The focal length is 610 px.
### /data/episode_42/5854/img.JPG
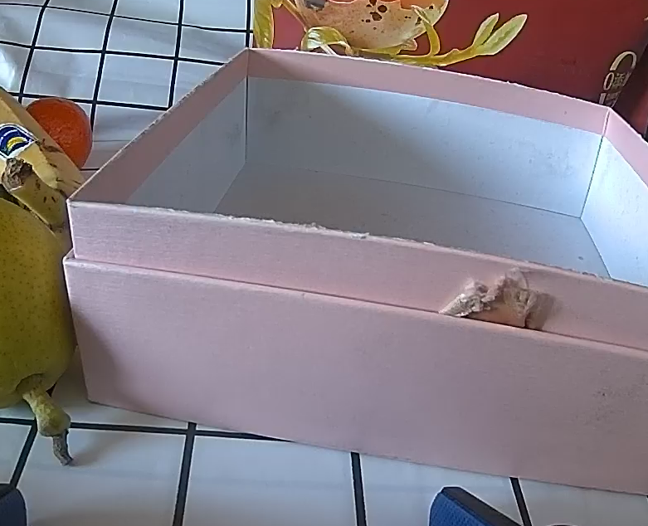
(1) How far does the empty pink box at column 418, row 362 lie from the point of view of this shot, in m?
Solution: 0.150 m
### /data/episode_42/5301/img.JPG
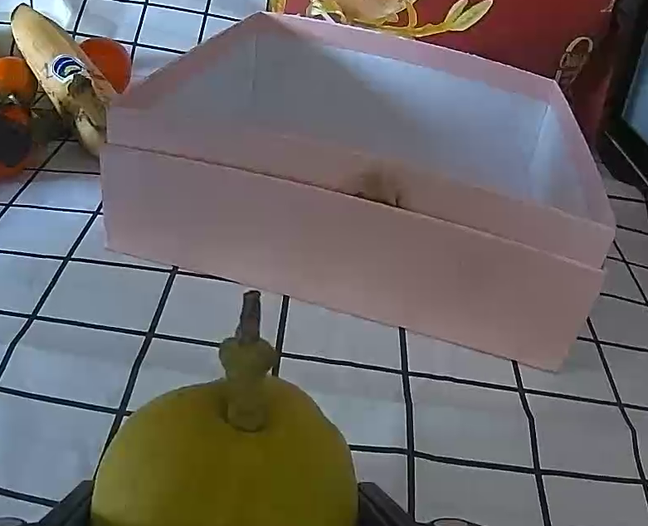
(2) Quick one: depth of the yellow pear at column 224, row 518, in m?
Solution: 0.095 m
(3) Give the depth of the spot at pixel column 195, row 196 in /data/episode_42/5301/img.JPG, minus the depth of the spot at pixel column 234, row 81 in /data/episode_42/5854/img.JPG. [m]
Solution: -0.052 m
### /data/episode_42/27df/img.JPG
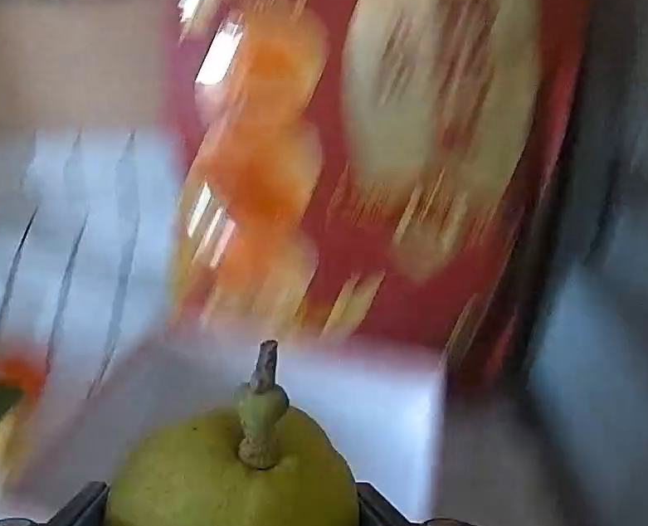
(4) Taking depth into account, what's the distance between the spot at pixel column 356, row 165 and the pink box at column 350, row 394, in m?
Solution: 0.145 m
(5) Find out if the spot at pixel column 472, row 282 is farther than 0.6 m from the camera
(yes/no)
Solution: no
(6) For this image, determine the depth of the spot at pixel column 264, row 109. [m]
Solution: 0.383 m
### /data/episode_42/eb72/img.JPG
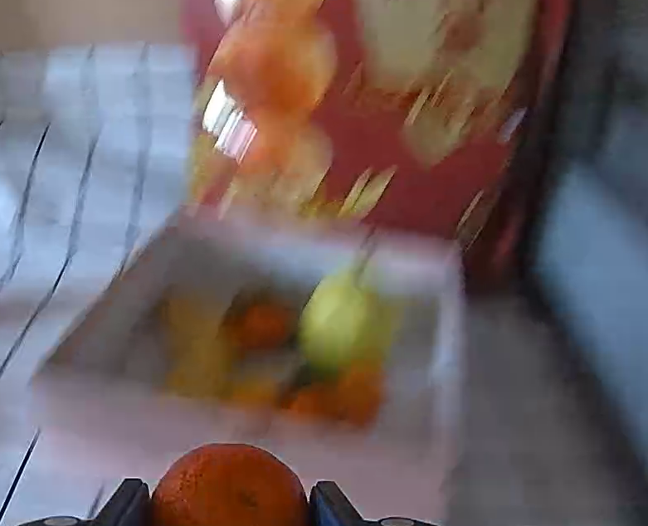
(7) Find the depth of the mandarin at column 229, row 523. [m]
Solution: 0.105 m
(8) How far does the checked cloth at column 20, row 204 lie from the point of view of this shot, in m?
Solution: 0.477 m
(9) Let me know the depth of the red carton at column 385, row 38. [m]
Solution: 0.390 m
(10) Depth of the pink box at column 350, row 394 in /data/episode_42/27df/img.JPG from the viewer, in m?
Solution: 0.397 m
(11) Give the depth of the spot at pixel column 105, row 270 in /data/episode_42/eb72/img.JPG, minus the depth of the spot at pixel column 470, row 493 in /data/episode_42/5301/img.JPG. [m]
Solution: 0.305 m
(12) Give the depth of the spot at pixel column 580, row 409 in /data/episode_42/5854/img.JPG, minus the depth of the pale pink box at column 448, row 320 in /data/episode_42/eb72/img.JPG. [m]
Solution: -0.205 m
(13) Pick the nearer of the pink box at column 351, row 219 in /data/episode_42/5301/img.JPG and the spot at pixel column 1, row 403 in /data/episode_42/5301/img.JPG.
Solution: the spot at pixel column 1, row 403 in /data/episode_42/5301/img.JPG
